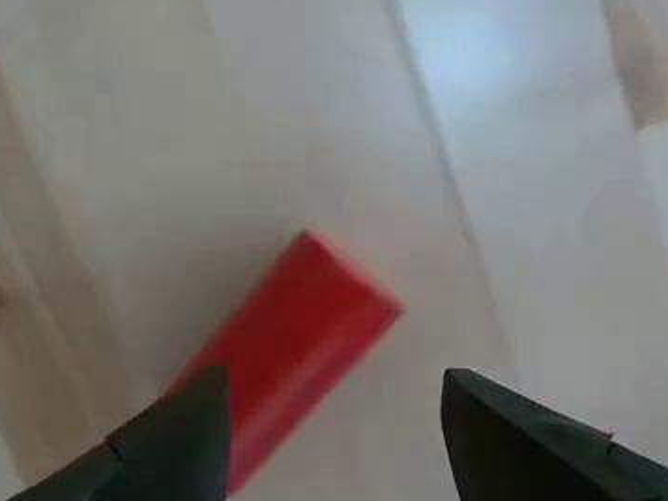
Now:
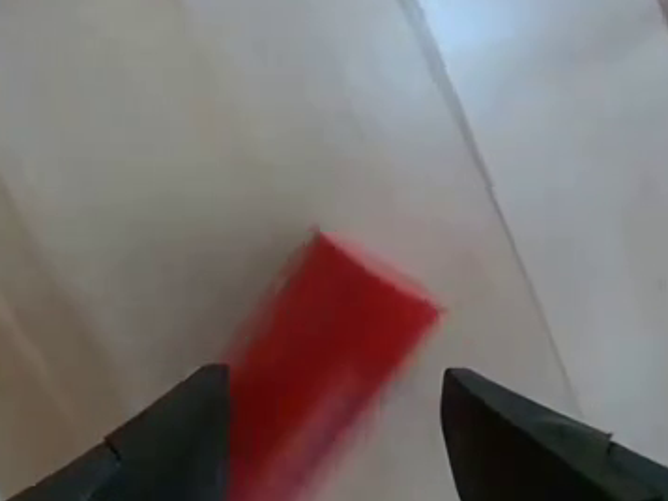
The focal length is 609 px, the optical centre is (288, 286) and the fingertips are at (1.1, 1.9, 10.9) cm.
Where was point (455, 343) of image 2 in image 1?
[412, 338]
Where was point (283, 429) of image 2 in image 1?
[261, 399]
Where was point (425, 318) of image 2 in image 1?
[389, 316]
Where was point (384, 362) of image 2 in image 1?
[348, 346]
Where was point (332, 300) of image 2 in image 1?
[312, 294]
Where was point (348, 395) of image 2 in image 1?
[317, 379]
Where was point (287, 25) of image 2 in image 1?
[297, 50]
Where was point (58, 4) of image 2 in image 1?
[104, 14]
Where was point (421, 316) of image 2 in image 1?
[386, 315]
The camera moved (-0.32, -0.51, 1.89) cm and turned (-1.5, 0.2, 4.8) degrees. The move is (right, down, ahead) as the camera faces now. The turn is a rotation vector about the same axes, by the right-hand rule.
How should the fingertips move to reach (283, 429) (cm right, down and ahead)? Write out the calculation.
In image 1: (261, 399)
Lens distortion: small
Without the rotation = (261, 399) rotated by (1.5, -0.2, -4.8) degrees = (268, 385)
Shift in y = 385 - 429 = -44 px
Pixels from centre = 385 - 286 = 99 px
Depth = (focal length × move down - pixels from centre × move ahead) / shift = (609 × (-0.51) - 99 × 1.89) / (-44) = (-310.59 - 187.11) / (-44) = -497.7 / (-44) = 11.3 cm
Right of the camera = (x - centre x) × depth / focal length = (283 - 288) × 11.3 / 609 = -0.1 cm
Down from the camera = (y - centre y) × depth / focal length = (429 - 286) × 11.3 / 609 = 2.7 cm
From the fingertips = (right, down, depth) - fingertips = (-0.1, 2.7, 11.3) - (1.1, 1.9, 10.9) = (-1.2, 0.8, 0.4) cm
Would closing now pinch that exact spot? yes
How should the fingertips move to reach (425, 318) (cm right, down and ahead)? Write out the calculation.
In image 1: (389, 316)
Lens distortion: small
Without the rotation = (389, 316) rotated by (1.5, -0.2, -4.8) degrees = (388, 292)
Shift in x = 388 - 425 = -37 px
Pixels from centre = 388 - 288 = 100 px
Depth = (focal length × move right - pixels from centre × move ahead) / shift = (609 × (-0.32) - 100 × 1.89) / (-37) = (-194.88 - 189) / (-37) = -383.88 / (-37) = 10.4 cm
Right of the camera = (x - centre x) × depth / focal length = (425 - 288) × 10.4 / 609 = 2.3 cm
Down from the camera = (y - centre y) × depth / focal length = (318 - 286) × 10.4 / 609 = 0.5 cm
From the fingertips = (right, down, depth) - fingertips = (2.3, 0.5, 10.4) - (1.1, 1.9, 10.9) = (1.2, -1.4, -0.5) cm
Would closing now pinch that exact spot? maybe
